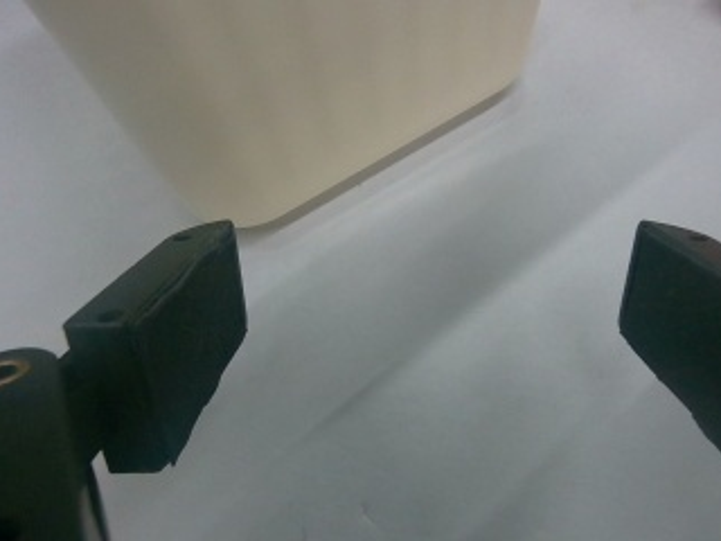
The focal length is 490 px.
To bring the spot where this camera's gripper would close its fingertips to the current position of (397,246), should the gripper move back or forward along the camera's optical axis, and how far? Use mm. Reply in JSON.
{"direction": "forward", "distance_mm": 39}

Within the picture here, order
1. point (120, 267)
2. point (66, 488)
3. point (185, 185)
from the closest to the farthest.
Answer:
point (66, 488), point (185, 185), point (120, 267)

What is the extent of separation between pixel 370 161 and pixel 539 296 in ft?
0.22

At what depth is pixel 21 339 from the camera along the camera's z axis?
0.482 feet

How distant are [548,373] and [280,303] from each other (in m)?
0.07

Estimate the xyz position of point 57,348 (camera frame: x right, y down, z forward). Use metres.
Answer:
(-0.084, 0.022, 0.143)

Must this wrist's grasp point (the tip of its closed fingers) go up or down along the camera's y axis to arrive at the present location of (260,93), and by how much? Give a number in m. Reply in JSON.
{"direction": "up", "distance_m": 0.036}

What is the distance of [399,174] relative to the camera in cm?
16.2

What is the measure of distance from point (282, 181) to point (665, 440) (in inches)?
4.54

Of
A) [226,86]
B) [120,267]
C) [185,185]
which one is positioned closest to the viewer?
[226,86]

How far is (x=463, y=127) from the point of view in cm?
17.1

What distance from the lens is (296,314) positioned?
0.451 feet

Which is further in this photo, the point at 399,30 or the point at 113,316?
the point at 399,30

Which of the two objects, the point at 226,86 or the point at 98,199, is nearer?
the point at 226,86

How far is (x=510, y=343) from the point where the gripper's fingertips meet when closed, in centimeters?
3.7

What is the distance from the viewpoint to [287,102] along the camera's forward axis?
119 millimetres

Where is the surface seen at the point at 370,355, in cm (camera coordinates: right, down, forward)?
(0.3, 2.2, 12.7)

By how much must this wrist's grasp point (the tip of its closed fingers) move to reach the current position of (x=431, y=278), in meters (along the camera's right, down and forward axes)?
(0.006, 0.007, 0.031)

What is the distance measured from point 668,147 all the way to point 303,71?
0.12m

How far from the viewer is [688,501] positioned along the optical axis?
0.317ft

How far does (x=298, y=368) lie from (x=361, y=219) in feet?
0.17

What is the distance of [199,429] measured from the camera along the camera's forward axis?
0.403 feet

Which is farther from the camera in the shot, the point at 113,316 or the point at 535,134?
the point at 535,134

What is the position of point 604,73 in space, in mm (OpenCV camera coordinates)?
(93, -75, 177)

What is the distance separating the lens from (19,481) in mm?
52

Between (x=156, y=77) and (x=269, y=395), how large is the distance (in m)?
0.08

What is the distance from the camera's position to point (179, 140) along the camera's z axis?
11.6 cm
